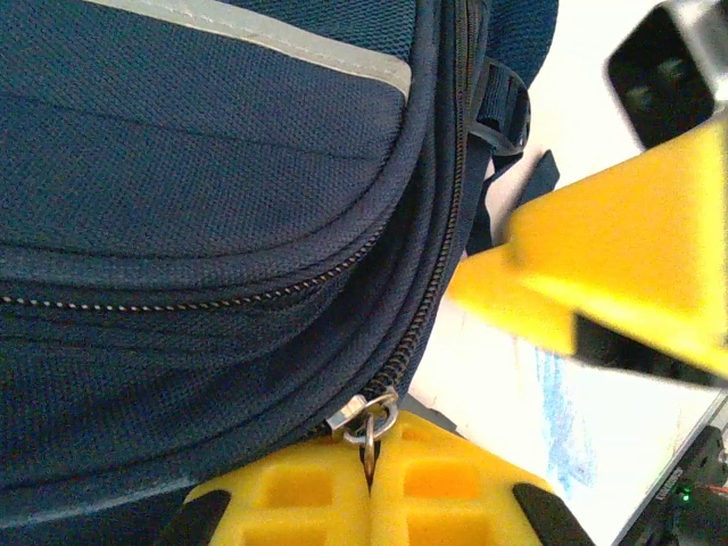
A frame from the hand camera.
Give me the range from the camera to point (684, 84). I'd say 6.0 in.
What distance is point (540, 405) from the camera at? 12.6 in or so.
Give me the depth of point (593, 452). Point (593, 452) sits about 14.1 in away.
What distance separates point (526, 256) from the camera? I'd estimate 3.6 in.
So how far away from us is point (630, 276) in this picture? Roughly 3.0 in from the viewpoint.
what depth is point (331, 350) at Estimated at 3.1 in.
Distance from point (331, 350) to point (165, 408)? Somewhere around 1.1 in.
